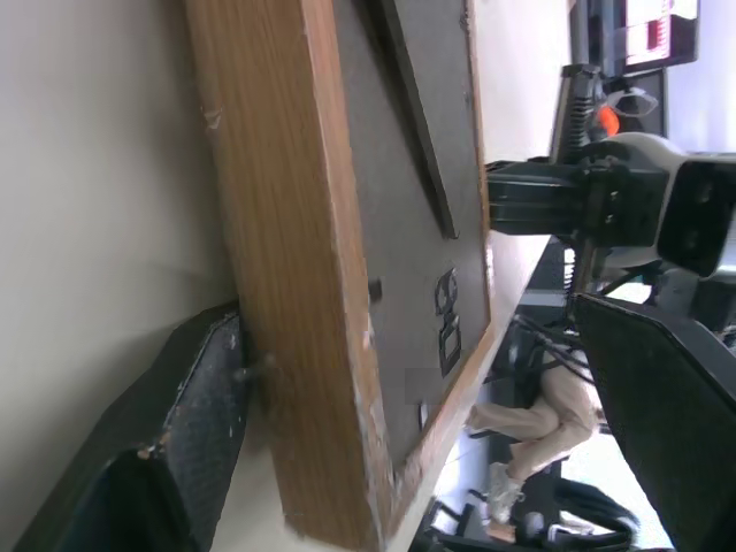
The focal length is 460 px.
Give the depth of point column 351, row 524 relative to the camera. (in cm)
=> About 8.7 cm.
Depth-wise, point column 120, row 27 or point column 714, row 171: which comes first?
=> Looks like point column 120, row 27.
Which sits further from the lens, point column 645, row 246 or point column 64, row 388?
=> Farther: point column 645, row 246
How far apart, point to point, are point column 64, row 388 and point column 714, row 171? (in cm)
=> Around 22.8 cm, point to point.
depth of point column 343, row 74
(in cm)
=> Close to 8.5 cm.
